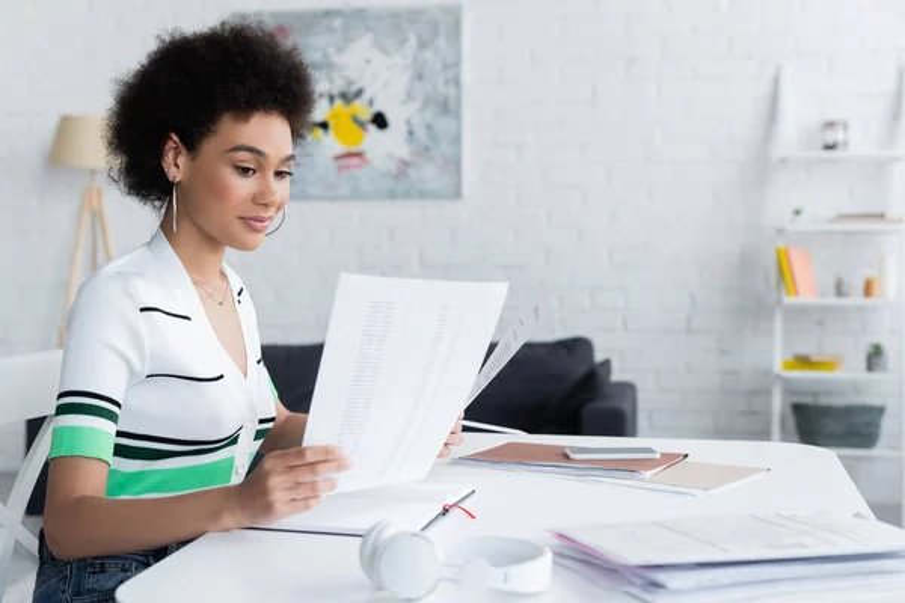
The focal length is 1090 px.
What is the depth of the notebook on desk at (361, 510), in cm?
123.9
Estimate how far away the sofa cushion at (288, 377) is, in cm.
364.6
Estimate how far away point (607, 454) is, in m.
1.570
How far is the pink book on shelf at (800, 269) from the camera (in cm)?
404.3
